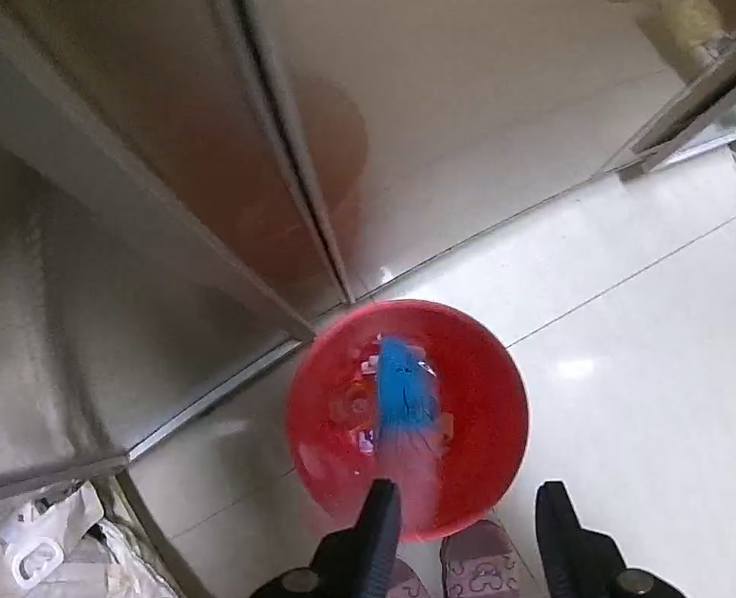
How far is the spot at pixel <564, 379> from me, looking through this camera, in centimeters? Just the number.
61.7

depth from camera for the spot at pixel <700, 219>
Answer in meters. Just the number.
0.663

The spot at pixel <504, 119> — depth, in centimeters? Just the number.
29.1

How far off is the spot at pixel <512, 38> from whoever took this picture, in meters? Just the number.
0.194

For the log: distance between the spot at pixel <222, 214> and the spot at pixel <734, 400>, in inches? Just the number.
32.1

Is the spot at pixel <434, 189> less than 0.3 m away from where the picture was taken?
no

